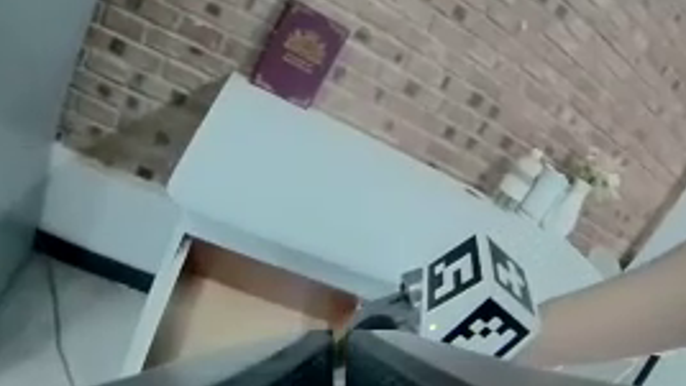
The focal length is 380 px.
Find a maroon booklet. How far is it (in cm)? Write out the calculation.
Location: (303, 47)
Edge pixels: (268, 38), (329, 69)
Size in the image = √((329 - 268)² + (69 - 38)²) = 68 px
Real size ≈ 16.3 cm
Distance = focal length × real size / size in the image = 380 × 16.3 / 68 = 91.1 cm
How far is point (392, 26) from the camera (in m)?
0.94
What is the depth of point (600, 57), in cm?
106.7
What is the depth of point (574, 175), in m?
1.15
